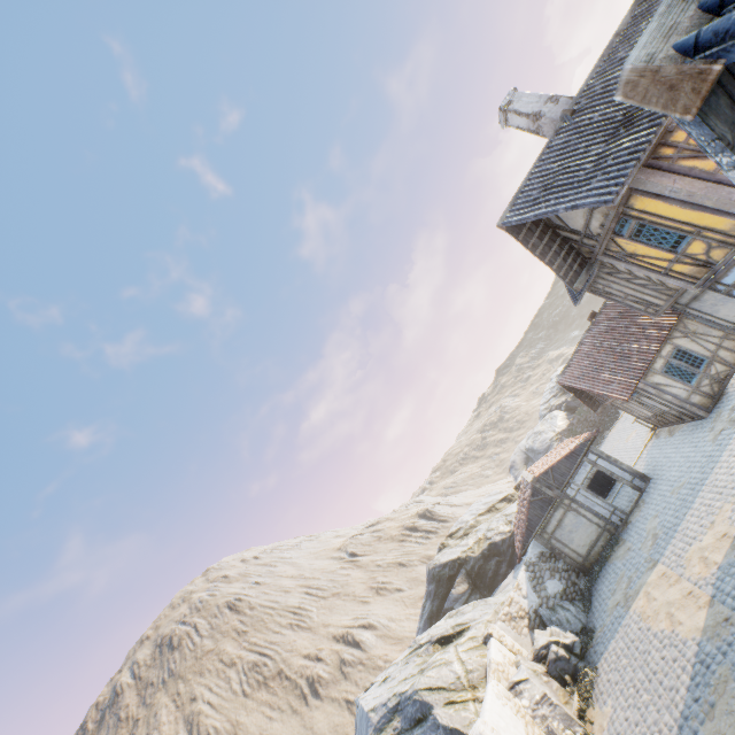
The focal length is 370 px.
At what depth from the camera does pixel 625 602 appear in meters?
14.0

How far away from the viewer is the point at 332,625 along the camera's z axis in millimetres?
49281

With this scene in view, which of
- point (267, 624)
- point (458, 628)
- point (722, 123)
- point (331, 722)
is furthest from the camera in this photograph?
point (267, 624)

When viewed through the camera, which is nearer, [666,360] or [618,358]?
[666,360]

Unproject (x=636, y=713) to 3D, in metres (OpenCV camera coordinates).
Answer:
(7.42, 9.54, 10.12)

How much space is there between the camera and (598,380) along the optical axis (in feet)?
63.3

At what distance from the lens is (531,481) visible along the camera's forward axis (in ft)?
65.4

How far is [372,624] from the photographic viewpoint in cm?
4478

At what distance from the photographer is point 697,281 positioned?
11141 mm

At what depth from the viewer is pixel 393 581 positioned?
5241cm

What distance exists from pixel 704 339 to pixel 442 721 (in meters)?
19.7

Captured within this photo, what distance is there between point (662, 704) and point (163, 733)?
207 ft

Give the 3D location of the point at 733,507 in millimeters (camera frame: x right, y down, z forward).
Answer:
(11236, 4286, 11289)

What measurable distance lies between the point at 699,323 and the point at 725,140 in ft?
69.6

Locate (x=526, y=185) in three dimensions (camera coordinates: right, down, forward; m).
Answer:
(5.21, -5.96, 12.03)

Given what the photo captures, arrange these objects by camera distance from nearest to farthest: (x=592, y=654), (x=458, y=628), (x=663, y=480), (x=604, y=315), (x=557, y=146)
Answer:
(x=557, y=146)
(x=592, y=654)
(x=663, y=480)
(x=458, y=628)
(x=604, y=315)

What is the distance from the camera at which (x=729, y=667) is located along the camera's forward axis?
8.23 meters

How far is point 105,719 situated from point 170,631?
13.2m

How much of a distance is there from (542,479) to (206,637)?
6570cm

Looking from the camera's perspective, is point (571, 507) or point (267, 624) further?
point (267, 624)

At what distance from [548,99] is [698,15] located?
14766mm

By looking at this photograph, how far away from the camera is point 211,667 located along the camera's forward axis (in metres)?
52.6
